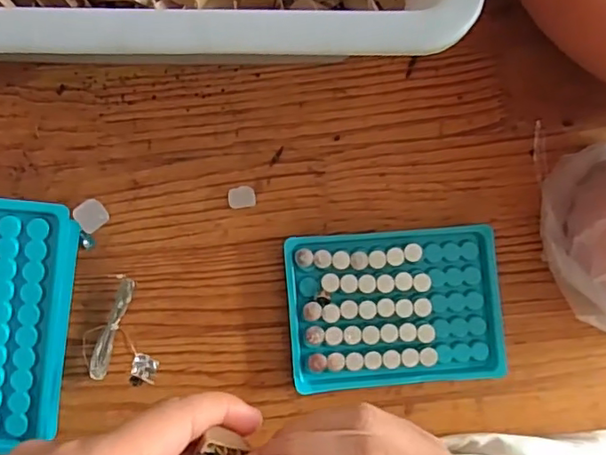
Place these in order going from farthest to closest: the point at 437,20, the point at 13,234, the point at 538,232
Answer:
the point at 538,232 > the point at 13,234 > the point at 437,20

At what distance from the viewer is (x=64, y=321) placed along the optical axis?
1.072 ft

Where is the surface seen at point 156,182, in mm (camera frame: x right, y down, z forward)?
(-95, -29, 357)

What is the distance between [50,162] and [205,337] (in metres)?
0.149

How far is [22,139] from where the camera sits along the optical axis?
13.56 inches

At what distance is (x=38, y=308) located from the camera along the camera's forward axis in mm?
296

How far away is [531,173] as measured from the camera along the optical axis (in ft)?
1.297

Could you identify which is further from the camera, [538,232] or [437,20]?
[538,232]

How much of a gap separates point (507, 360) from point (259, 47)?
257 mm

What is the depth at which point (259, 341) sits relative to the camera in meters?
0.364

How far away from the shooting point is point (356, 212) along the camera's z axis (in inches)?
14.79

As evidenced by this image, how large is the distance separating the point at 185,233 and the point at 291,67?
13.0 centimetres

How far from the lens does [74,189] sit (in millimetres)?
348

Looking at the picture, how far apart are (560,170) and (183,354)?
271 millimetres

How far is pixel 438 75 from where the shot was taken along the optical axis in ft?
1.263

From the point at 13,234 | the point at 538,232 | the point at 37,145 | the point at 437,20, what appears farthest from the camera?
the point at 538,232

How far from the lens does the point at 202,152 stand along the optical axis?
362mm

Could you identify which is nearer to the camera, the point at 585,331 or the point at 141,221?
the point at 141,221

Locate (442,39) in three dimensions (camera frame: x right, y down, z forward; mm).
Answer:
(62, -86, 261)

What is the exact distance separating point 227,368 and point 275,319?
43 mm

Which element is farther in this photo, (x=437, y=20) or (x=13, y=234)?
(x=13, y=234)

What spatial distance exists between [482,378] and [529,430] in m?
0.054

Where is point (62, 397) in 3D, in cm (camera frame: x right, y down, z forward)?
(-14.7, 10.4, 33.8)
